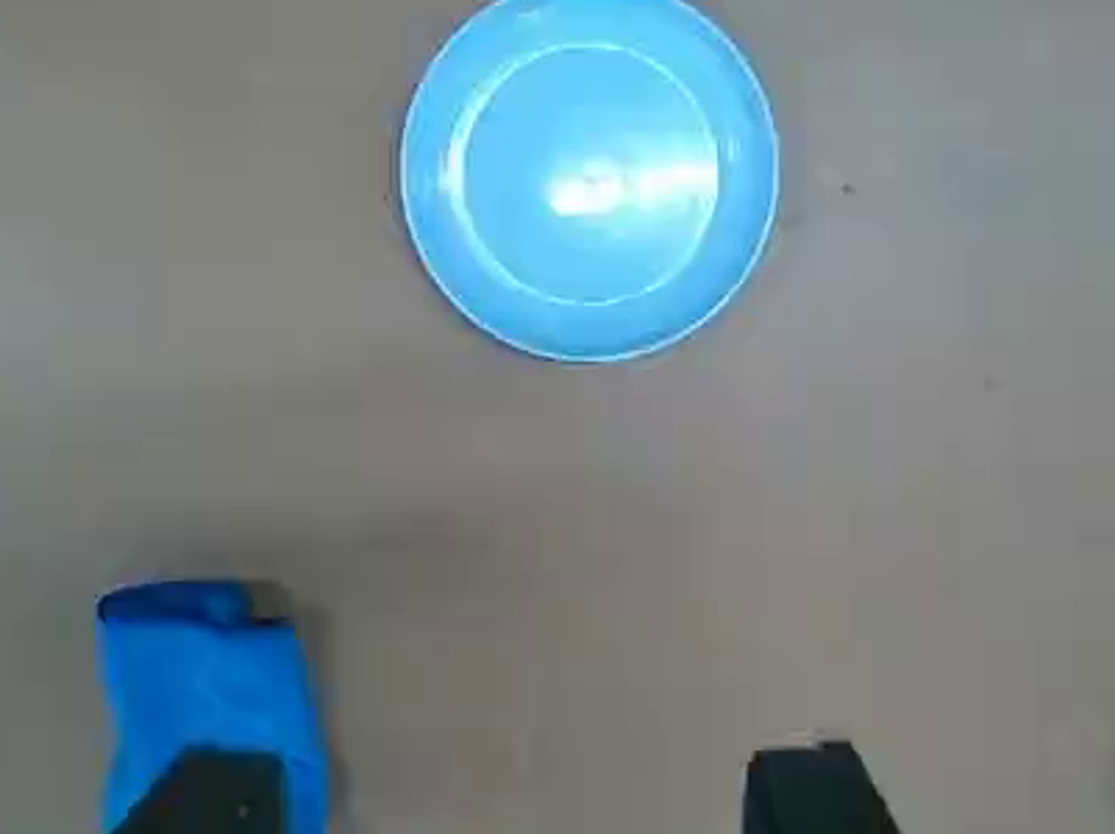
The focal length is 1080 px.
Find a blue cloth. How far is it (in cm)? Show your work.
Location: (204, 674)
Edges: (119, 724), (316, 716)
Span in pixels = √((316 − 119)² + (724 − 716)²) = 197 px
Real span ≈ 10.5 cm
Depth = focal length × real span / span in pixels = 1080 × 10.5 / 197 = 57.6 cm
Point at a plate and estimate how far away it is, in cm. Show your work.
Location: (588, 154)
Edges: (401, 169), (777, 169)
Span in pixels = 777 − 401 = 376 px
Real span ≈ 19.7 cm
Depth = focal length × real span / span in pixels = 1080 × 19.7 / 376 = 56.6 cm
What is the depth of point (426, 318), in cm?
59.4
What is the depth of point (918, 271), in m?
0.594
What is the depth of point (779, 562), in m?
0.617
